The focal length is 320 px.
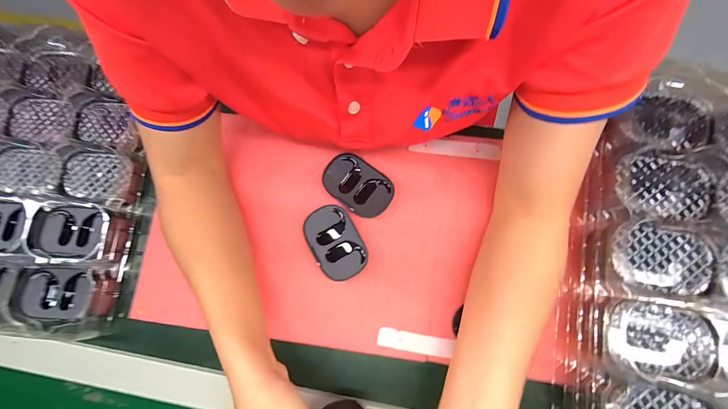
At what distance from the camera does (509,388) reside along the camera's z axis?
26.4cm

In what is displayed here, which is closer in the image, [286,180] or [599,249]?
[599,249]

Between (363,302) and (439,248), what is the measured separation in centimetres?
11.0

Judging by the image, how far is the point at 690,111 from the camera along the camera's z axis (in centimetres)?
34.2

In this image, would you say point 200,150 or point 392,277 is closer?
point 200,150

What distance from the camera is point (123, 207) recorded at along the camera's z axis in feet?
1.289

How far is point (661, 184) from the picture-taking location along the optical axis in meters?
0.322

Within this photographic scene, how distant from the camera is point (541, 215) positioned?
0.940 feet

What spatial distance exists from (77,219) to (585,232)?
1.913 ft

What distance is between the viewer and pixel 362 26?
246 millimetres

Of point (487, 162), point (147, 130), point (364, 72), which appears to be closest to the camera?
point (364, 72)

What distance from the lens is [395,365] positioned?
468mm

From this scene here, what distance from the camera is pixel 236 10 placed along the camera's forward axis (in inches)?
8.86

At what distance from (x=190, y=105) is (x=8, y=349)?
15.79 inches

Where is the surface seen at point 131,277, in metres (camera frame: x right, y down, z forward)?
(-0.286, 0.090, 0.398)

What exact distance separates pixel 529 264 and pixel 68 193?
0.532m

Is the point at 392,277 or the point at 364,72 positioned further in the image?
the point at 392,277

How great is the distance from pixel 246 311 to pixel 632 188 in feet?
1.321

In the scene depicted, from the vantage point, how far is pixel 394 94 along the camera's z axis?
0.278 meters

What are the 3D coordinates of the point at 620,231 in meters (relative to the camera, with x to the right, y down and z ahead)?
(0.252, 0.026, 0.317)

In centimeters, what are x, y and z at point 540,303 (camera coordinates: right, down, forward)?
(15.3, 8.5, 27.9)

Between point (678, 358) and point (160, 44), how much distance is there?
0.517m

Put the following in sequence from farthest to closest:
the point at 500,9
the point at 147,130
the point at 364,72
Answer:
the point at 147,130, the point at 364,72, the point at 500,9
